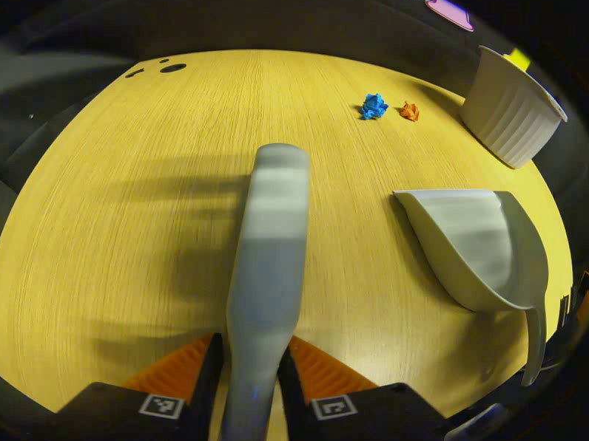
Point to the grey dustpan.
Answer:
(476,243)

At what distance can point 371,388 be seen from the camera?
0.235ft

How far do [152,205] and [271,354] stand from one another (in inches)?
6.60

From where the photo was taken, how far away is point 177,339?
0.420ft

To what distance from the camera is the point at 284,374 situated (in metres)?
0.09

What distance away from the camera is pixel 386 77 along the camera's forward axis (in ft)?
1.41

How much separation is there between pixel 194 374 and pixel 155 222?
0.14 meters

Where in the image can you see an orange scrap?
[409,110]

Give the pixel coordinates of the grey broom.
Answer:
[266, 247]

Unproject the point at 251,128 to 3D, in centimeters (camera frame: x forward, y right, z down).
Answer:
(24.8, -4.3, -12.0)

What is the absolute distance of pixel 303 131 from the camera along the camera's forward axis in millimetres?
257

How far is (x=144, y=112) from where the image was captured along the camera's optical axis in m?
0.25

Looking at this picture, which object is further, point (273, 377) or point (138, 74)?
point (138, 74)

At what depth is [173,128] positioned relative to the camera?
235 mm

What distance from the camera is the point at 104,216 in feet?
0.54

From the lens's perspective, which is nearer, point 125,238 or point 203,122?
point 125,238

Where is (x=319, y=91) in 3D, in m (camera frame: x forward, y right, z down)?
(0.322, 0.050, -0.230)

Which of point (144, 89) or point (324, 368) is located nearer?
point (324, 368)

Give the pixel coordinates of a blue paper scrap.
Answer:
[374, 106]

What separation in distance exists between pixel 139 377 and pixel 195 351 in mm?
38

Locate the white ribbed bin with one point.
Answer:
(512, 117)

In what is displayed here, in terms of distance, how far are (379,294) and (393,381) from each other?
0.09m
